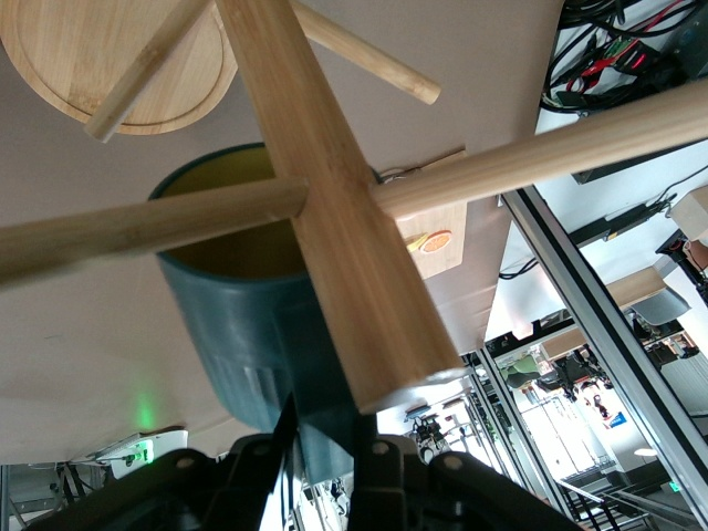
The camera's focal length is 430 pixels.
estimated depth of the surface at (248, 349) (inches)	5
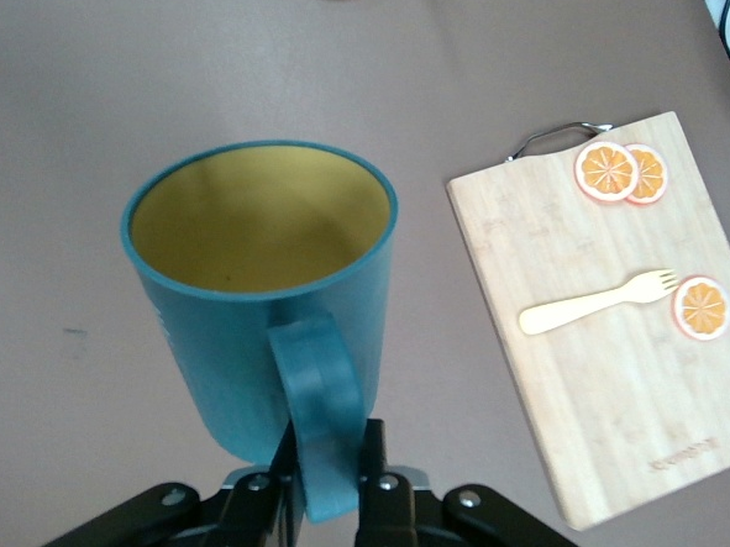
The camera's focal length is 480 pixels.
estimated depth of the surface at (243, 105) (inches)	17
